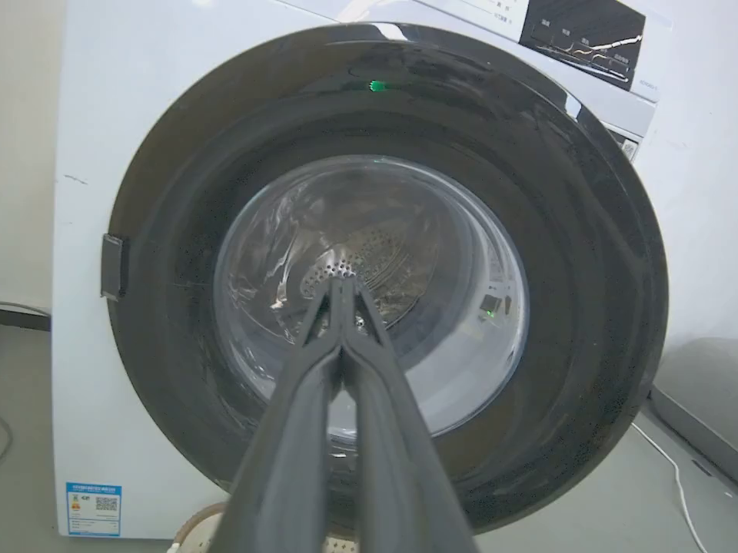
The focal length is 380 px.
How much greater is the camera distance to point (46, 40) than to point (330, 106)? (in millimeters) Roughly is fine. Reply in plain English.
Answer:
372 millimetres behind.
How much greater is the camera distance to point (536, 460) than to point (337, 83)? (in millimeters) Roughly is fine. Reply in plain English.
Answer:
79 millimetres behind.
How much greater is the camera distance to point (704, 289) than to point (440, 134)? (in millimeters) Roughly is fine. Reply in plain English.
Answer:
1004 millimetres behind.
